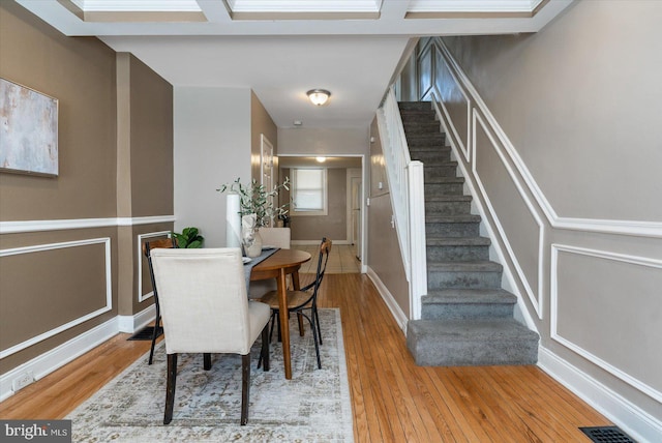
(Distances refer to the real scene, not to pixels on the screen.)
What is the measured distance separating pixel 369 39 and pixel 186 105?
2.15m

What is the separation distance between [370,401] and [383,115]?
11.0 ft

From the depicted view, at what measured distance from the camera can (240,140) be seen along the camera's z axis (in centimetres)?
366

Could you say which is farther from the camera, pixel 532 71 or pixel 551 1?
pixel 532 71

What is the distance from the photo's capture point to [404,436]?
1576mm

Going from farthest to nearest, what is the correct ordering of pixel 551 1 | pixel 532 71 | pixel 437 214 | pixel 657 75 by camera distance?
pixel 437 214
pixel 532 71
pixel 551 1
pixel 657 75

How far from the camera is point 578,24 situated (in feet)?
6.47

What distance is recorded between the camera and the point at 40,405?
1.80 m

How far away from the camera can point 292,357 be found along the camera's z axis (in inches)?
94.7

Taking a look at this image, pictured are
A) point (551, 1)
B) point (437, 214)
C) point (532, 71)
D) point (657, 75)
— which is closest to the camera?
point (657, 75)

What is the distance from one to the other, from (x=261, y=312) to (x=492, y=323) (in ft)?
5.67

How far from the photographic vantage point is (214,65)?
10.1ft

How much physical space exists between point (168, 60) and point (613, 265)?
360 centimetres

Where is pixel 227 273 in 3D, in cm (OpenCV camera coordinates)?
(-49, 25, 155)

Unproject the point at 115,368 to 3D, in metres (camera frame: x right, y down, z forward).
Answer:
(-1.46, 1.00, 2.23)

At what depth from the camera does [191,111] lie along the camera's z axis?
3.61 m

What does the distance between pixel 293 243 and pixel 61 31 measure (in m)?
7.69

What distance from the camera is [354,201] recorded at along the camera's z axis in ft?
31.5

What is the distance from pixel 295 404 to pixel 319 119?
13.2 feet

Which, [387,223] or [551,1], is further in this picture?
[387,223]

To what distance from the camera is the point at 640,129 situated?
1.57m

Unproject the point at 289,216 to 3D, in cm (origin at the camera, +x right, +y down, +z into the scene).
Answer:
(-118, -13, 930)

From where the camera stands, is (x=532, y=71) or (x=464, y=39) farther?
(x=464, y=39)
